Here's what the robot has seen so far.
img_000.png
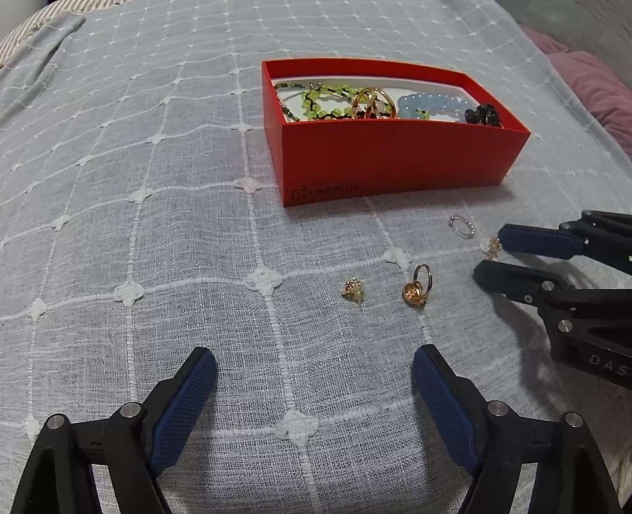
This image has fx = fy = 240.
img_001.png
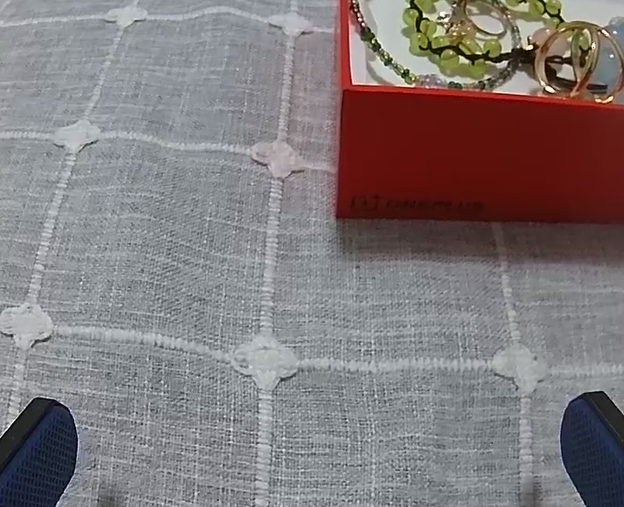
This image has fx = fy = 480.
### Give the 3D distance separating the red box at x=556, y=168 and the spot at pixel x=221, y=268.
Best guess: 10.1 cm.

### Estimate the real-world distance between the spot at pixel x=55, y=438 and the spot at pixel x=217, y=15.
Looks like 18.1 cm.

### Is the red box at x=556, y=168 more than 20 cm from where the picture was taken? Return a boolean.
false

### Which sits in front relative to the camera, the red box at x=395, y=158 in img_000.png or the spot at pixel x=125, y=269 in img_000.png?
The spot at pixel x=125, y=269 in img_000.png sits closer.

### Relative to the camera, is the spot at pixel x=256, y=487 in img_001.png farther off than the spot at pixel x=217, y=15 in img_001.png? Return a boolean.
false

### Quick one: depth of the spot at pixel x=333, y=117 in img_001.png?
Somewhere near 19.4 cm.

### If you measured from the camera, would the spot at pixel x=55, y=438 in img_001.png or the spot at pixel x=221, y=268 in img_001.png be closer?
The spot at pixel x=55, y=438 in img_001.png, it seems.

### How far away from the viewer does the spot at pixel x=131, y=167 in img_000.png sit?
The depth is 17.4 cm.

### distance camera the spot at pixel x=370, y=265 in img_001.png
Roughly 16.6 cm.

